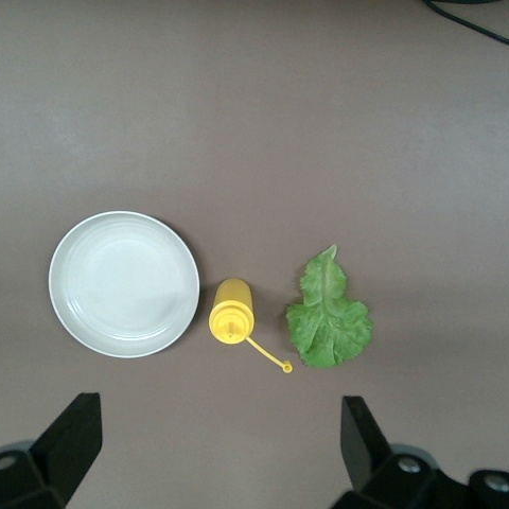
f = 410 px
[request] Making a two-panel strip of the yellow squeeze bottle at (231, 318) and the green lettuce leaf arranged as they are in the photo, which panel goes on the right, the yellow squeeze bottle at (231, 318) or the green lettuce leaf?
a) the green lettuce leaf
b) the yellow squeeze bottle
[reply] a
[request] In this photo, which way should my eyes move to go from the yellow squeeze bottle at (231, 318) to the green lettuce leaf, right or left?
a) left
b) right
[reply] b
